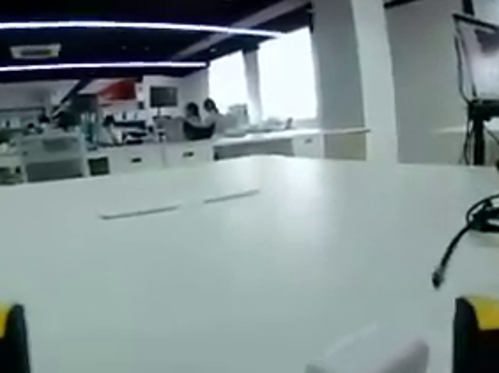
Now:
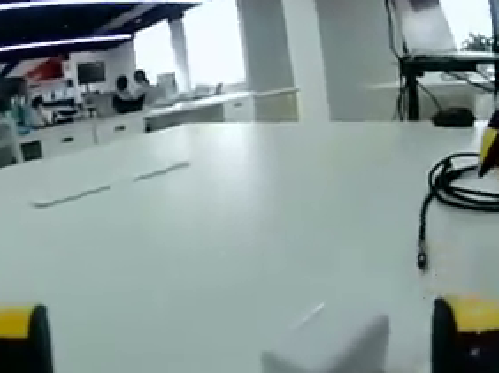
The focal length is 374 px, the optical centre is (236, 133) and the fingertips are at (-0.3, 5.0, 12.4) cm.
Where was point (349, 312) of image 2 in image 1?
[390, 336]
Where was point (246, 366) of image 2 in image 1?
out of view
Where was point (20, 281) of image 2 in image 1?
[71, 286]
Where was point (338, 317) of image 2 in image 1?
[379, 340]
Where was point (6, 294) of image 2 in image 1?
[40, 295]
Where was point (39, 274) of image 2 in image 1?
[91, 282]
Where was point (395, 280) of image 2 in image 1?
[438, 313]
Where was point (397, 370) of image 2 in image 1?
out of view
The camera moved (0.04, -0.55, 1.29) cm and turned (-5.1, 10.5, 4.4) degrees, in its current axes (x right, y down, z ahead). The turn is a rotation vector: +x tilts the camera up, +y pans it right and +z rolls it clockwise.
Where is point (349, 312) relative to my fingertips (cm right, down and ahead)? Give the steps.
Same point in image 1: (390, 336)
Lens distortion: too large to triangulate
Depth by eye: about 14.0 cm
Right of the camera: about 4.8 cm
Down from the camera: about 7.6 cm
From the fingertips = (right, down, depth) - fingertips = (4.8, 7.6, 14.0) - (-0.3, 5.0, 12.4) = (5.1, 2.6, 1.6) cm
Between the fingers? no
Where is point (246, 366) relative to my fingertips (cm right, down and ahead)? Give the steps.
Same point in image 1: out of view, so can't triangulate
Depth by eye: about 17.0 cm
Right of the camera: about 0.5 cm
Down from the camera: about 12.3 cm
From the fingertips = (right, down, depth) - fingertips = (0.5, 12.3, 17.0) - (-0.3, 5.0, 12.4) = (0.8, 7.3, 4.6) cm
Between the fingers? no
